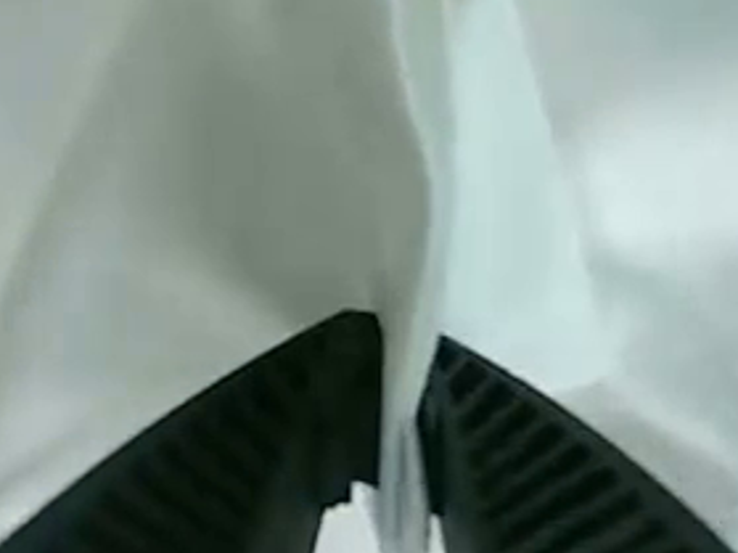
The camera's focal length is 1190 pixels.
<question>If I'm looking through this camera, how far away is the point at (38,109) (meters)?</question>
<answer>I'd say 0.144 meters.</answer>
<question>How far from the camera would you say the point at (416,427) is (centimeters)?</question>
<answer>I'd estimate 12.6 centimeters.</answer>
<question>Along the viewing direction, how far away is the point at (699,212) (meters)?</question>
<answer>About 0.144 meters.</answer>
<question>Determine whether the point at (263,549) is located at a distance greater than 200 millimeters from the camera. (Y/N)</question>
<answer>N</answer>
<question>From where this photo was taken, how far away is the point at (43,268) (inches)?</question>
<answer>The camera is 6.0 inches from the point at (43,268).</answer>
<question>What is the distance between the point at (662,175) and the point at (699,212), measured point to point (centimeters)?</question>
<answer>The distance is about 0.7 centimeters.</answer>
